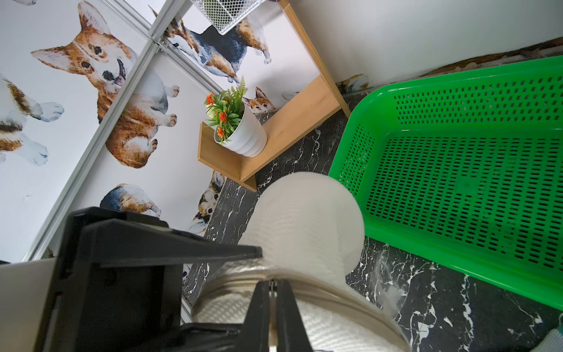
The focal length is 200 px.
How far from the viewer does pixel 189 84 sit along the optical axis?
752mm

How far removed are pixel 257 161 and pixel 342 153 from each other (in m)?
0.274

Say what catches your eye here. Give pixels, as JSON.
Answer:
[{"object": "bag", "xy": [308, 220]}]

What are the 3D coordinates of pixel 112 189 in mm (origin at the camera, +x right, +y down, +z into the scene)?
(-505, 33, 619)

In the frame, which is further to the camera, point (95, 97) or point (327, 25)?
point (95, 97)

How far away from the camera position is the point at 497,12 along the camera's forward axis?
33.1cm

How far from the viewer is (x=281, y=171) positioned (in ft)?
2.034

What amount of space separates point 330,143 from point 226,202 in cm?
43.9

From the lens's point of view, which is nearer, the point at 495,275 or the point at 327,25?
the point at 495,275

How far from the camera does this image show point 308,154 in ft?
1.892

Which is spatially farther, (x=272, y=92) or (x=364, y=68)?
(x=272, y=92)

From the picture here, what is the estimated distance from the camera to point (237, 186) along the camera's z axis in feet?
2.448

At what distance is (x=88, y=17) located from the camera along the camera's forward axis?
55.2 cm

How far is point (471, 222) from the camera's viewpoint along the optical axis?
0.302m

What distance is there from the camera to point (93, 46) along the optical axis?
563mm

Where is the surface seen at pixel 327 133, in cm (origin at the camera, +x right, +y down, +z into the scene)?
(15.3, -11.8, 55.9)

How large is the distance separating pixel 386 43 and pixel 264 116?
481 mm

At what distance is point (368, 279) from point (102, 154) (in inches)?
30.24
